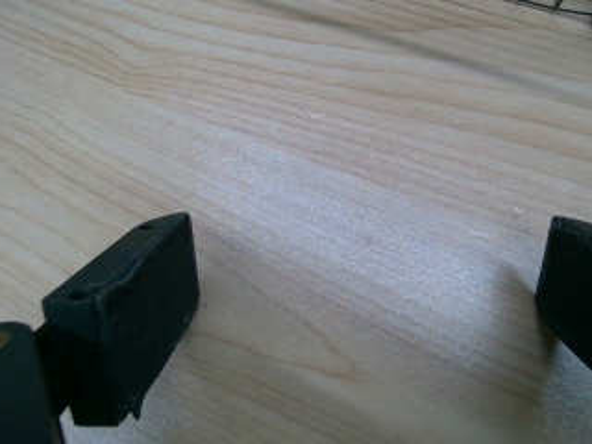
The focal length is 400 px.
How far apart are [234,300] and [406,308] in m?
0.043

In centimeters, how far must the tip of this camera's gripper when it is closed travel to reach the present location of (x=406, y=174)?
2.4

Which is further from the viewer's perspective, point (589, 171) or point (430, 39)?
point (430, 39)

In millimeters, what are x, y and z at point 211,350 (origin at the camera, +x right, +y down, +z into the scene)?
(-20, 31, 97)

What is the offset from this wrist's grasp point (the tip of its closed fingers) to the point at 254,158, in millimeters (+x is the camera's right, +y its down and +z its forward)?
(-31, -25, 10)

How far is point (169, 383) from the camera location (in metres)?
0.095

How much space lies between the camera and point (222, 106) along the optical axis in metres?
0.131

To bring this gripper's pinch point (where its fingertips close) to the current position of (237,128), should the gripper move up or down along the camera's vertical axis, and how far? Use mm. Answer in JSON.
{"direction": "up", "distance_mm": 35}

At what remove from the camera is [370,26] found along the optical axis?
0.142 metres

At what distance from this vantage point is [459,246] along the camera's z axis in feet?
0.338

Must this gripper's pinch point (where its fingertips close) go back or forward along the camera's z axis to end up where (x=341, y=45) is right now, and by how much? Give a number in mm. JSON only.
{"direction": "forward", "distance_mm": 28}

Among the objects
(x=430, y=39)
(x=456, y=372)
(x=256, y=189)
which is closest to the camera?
(x=456, y=372)

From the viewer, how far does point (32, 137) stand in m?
0.131

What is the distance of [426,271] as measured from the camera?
10.1 centimetres

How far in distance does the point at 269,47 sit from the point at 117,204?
73 millimetres

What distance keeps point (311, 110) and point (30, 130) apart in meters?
0.088

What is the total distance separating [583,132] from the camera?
4.54 inches

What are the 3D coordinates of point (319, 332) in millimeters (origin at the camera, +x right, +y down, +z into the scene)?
(6, 27, 97)

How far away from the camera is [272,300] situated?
101 millimetres

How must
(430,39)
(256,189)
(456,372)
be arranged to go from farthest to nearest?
(430,39), (256,189), (456,372)

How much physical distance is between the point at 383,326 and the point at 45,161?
109 millimetres

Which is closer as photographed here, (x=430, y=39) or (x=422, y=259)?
(x=422, y=259)

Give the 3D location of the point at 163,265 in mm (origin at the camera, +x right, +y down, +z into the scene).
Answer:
(-25, 8, 78)

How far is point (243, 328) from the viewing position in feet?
0.325

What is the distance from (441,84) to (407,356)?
0.285 feet

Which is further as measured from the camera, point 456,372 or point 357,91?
point 357,91

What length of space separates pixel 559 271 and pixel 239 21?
132mm
